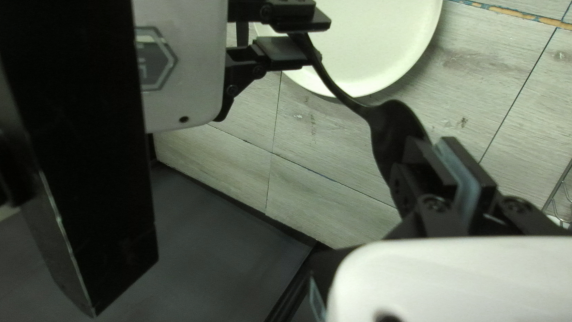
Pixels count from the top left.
Of the surface at column 39, row 264 and the spoon at column 390, row 127, the one farther from the camera is the surface at column 39, row 264.
Of the pair the surface at column 505, row 81 and the surface at column 24, row 264, the one farther out is the surface at column 24, row 264.
From the surface at column 70, row 165 to the spoon at column 390, row 127 it is 5 inches.
Of the two, the surface at column 224, row 179 and the surface at column 155, row 41, the farther is the surface at column 224, row 179.
As far as I can tell, the surface at column 70, row 165 is 4 inches from the camera.
